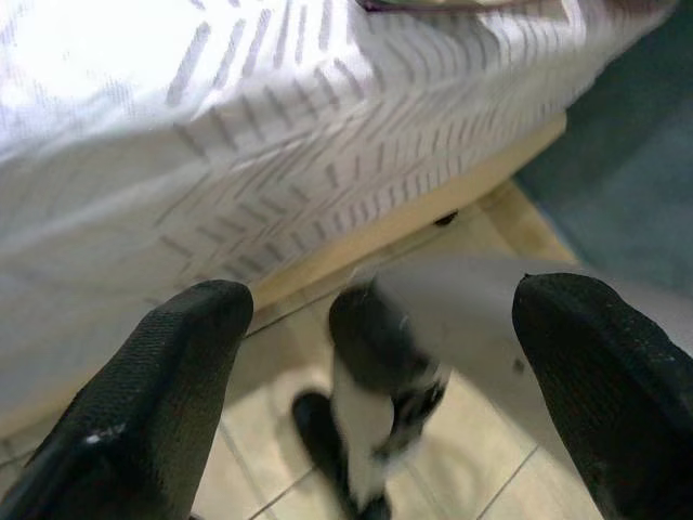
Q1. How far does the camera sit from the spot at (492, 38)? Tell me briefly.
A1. 0.256 meters from the camera.

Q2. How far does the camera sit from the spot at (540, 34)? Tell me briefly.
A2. 0.296 meters from the camera.

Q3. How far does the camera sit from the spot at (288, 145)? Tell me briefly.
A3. 0.207 meters from the camera.

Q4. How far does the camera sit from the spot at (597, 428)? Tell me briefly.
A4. 0.071 meters from the camera.

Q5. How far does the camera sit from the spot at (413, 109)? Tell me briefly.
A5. 0.259 meters from the camera.

